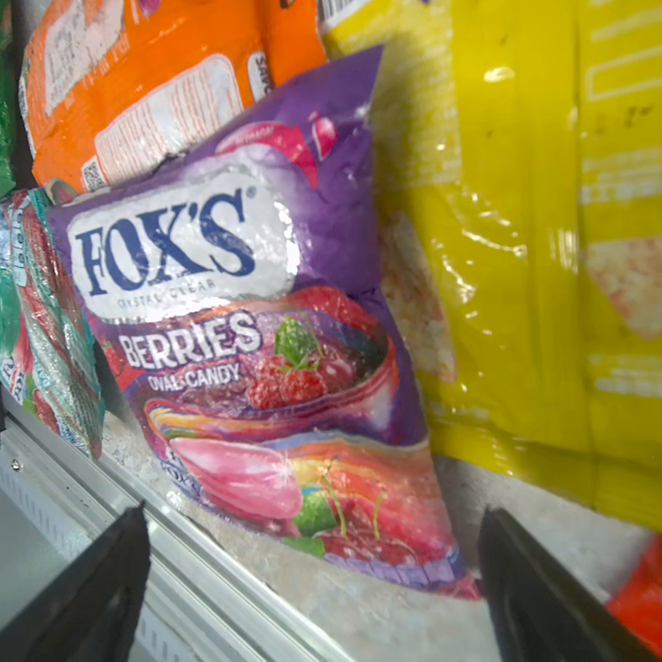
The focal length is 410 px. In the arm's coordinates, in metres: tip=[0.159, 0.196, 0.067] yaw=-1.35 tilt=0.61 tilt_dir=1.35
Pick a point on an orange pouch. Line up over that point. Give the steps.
Orange pouch: at (179, 23)
Where the gripper would land: (359, 472)
Error right in the picture ≈ -0.063 m
Error up in the picture ≈ 0.120 m
Picture right, in the arm's axes = (cos(yaw), sin(yaw)) = (cos(-1.35), sin(-1.35)) = (0.219, -0.976)
Picture up, in the arm's axes = (-sin(yaw), cos(yaw)) = (0.976, 0.219)
Move = error right * picture right + error up * picture up = -0.063 * (0.219, -0.976) + 0.120 * (0.976, 0.219) = (0.103, 0.088) m
Goal = tip + move = (0.159, 0.196) + (0.103, 0.088) = (0.262, 0.284) m
Length of the move = sqrt(0.103^2 + 0.088^2) = 0.135 m
Lined up to begin with (within 0.02 m)? 0.135 >= 0.02, so no
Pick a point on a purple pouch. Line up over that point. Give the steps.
Purple pouch: at (220, 260)
Where the gripper would land: (359, 472)
Error right in the picture ≈ -0.031 m
Error up in the picture ≈ 0.057 m
Picture right, in the arm's axes = (cos(yaw), sin(yaw)) = (cos(-1.35), sin(-1.35)) = (0.219, -0.976)
Picture up, in the arm's axes = (-sin(yaw), cos(yaw)) = (0.976, 0.219)
Move = error right * picture right + error up * picture up = -0.031 * (0.219, -0.976) + 0.057 * (0.976, 0.219) = (0.049, 0.043) m
Goal = tip + move = (0.159, 0.196) + (0.049, 0.043) = (0.208, 0.239) m
Length of the move = sqrt(0.049^2 + 0.043^2) = 0.065 m
Lined up to begin with (within 0.02 m)? 0.065 >= 0.02, so no
